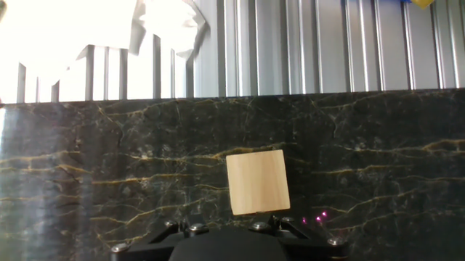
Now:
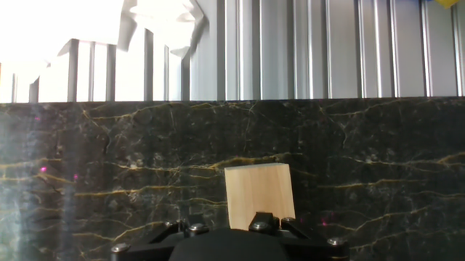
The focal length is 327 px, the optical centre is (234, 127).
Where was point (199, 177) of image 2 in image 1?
[203, 165]
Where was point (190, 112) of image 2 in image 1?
[194, 107]
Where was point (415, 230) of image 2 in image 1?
[402, 211]
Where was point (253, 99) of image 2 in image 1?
[251, 95]
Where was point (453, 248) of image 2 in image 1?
[439, 228]
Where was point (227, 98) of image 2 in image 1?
[227, 95]
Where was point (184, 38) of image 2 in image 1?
[188, 42]
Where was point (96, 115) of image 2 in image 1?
[111, 112]
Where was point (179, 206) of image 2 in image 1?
[186, 192]
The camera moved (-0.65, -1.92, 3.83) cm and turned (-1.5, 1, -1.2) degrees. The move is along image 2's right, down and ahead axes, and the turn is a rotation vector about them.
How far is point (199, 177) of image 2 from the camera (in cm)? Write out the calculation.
In image 1: (203, 165)
Lens distortion: small
Corrected for the turn = (203, 165) rotated by (1.5, -1, 1.2) degrees = (197, 156)
Parallax in y = 156 - 177 = -21 px
Pixels from centre = 156 - 127 = 29 px
Depth = (focal length * move down - pixels from centre * move ahead) / parallax = (327 * (-1.92) - 29 * 3.83) / (-21) = (-627.84 - 111.07) / (-21) = -738.91 / (-21) = 35.2 cm
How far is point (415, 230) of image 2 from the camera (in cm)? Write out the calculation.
In image 1: (402, 211)
Lens distortion: small
Corrected for the turn = (402, 211) rotated by (1.5, -1, 1.2) degrees = (392, 205)
Parallax in y = 205 - 230 = -25 px
Pixels from centre = 205 - 127 = 78 px
Depth = (focal length * move down - pixels from centre * move ahead) / parallax = (327 * (-1.92) - 78 * 3.83) / (-25) = (-627.84 - 298.74) / (-25) = -926.58 / (-25) = 37.1 cm
